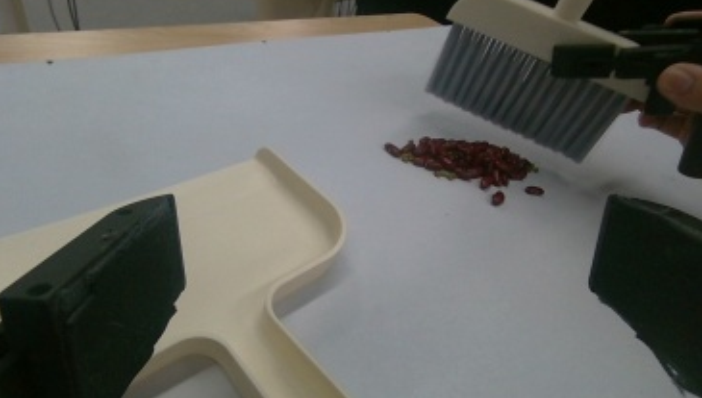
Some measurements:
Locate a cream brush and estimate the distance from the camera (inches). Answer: (x=524, y=74), 13 inches
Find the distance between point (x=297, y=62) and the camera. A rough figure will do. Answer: around 17 inches
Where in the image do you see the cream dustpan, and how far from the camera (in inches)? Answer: (x=252, y=222), 9 inches
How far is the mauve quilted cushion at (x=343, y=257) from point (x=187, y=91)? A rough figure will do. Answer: There isn't a mauve quilted cushion in this view.
